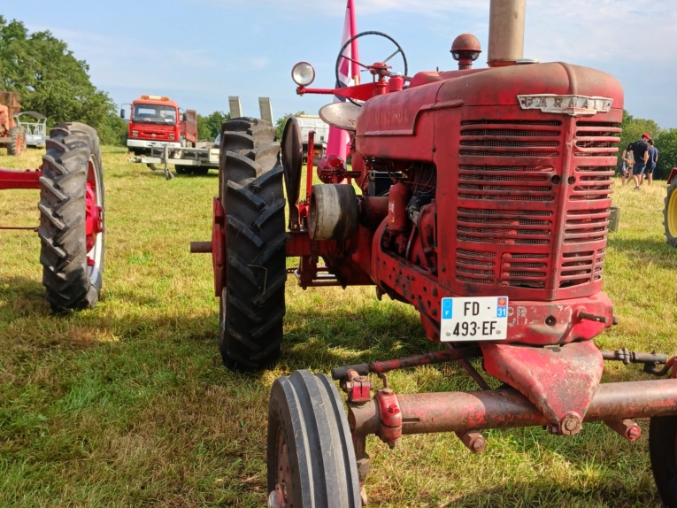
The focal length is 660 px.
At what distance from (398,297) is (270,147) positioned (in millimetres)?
1231

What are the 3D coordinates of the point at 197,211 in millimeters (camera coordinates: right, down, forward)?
(-2369, -709, 11191)

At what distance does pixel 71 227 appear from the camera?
4587 millimetres

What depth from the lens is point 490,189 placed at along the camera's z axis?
7.18 ft

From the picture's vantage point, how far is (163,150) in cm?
1927

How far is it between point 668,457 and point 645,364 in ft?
1.32

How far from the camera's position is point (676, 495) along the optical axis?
7.95 ft

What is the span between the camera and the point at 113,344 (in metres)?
4.38

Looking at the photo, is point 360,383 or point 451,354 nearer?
point 360,383

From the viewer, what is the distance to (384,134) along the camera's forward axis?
9.90ft

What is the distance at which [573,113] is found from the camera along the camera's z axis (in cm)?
210

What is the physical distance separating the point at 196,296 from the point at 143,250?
2214mm

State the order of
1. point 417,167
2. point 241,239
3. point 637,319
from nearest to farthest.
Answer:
point 417,167 < point 241,239 < point 637,319

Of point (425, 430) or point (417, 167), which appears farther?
point (417, 167)

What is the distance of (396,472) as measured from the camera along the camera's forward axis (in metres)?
2.83

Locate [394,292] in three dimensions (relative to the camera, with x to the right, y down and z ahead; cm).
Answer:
(28, 19, 327)

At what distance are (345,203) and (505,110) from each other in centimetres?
144

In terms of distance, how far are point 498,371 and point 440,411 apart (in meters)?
0.31

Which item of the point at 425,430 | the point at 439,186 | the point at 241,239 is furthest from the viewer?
the point at 241,239

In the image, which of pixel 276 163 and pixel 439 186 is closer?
pixel 439 186

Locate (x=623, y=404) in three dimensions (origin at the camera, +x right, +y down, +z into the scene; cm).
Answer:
(91, 48, 206)

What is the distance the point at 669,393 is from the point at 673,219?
7771mm

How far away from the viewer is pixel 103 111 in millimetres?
55614
